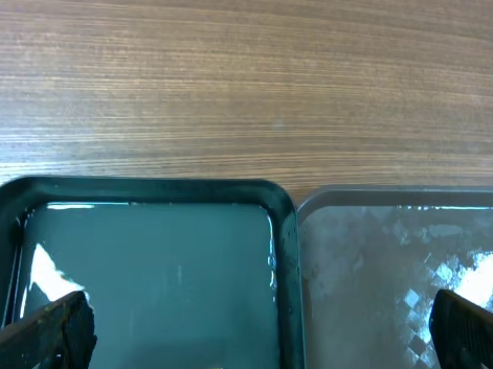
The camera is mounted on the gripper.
Input: How far apart are the fingertips and the black tray seen at (29, 192)? A rough figure will do.
Output: roughly 203 mm
